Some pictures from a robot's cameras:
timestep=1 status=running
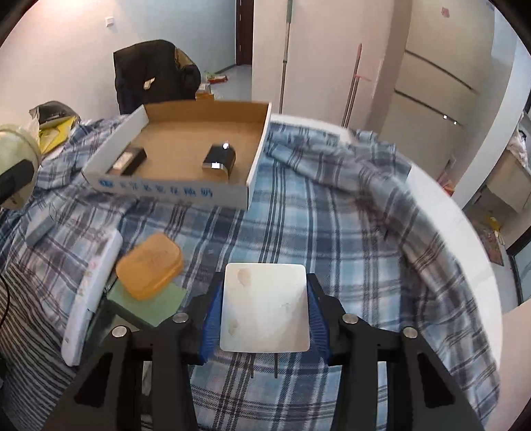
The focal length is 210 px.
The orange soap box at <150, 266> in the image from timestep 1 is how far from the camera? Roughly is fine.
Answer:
Roughly 15 cm.
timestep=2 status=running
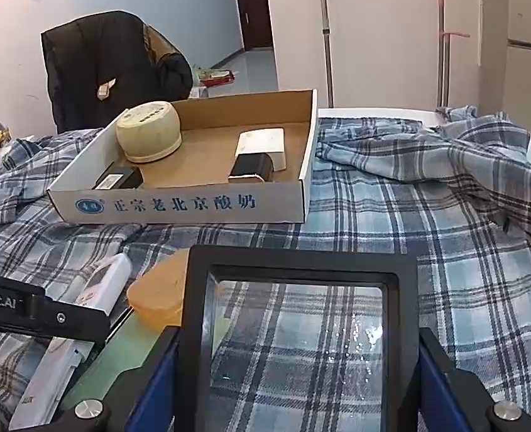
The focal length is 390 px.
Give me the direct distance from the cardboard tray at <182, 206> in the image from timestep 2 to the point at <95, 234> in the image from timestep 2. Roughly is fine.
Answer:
The distance is about 8 cm.
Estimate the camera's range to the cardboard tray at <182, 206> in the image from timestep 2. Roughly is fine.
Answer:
Roughly 30 cm.
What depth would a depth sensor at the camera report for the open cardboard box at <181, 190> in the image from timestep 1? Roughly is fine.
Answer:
Estimated at 21 cm.
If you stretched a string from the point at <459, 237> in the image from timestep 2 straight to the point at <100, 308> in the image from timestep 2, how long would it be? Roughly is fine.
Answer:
Estimated: 25 cm.
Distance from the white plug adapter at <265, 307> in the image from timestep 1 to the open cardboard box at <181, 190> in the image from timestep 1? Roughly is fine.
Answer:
Straight line: 16 cm.
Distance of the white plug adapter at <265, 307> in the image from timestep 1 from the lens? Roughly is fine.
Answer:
The camera is 10 cm from the white plug adapter at <265, 307> in the image from timestep 1.
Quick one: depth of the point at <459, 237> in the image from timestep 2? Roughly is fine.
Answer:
25 cm, roughly.
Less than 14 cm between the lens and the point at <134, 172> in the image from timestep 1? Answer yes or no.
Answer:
No
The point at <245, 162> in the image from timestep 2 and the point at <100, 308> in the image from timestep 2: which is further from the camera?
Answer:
The point at <245, 162> in the image from timestep 2 is further.
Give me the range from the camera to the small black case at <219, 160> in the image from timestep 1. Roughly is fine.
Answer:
23 cm from the camera.
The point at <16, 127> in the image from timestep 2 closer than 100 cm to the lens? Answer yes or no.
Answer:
No
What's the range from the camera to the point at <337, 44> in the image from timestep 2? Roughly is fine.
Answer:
I'd say 157 cm.
